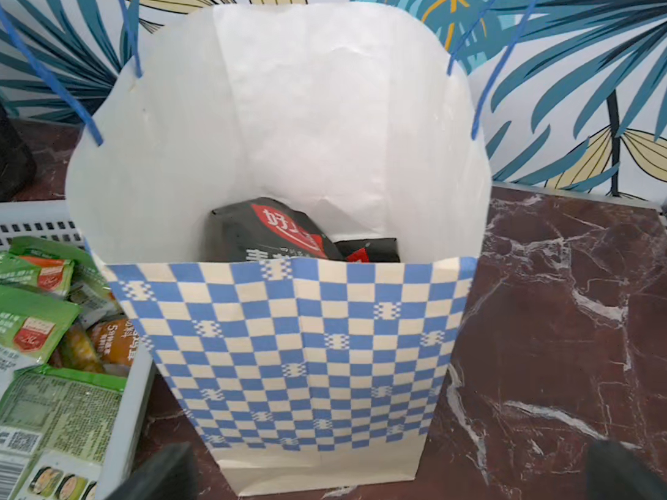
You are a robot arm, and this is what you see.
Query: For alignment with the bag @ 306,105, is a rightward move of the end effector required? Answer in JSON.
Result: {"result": false}
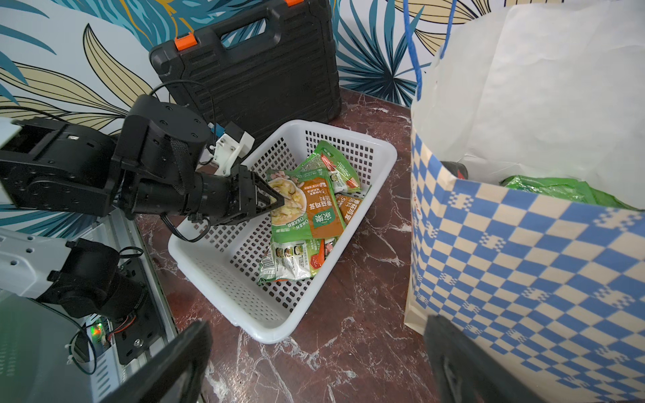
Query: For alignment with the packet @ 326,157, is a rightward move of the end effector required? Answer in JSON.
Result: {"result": true}
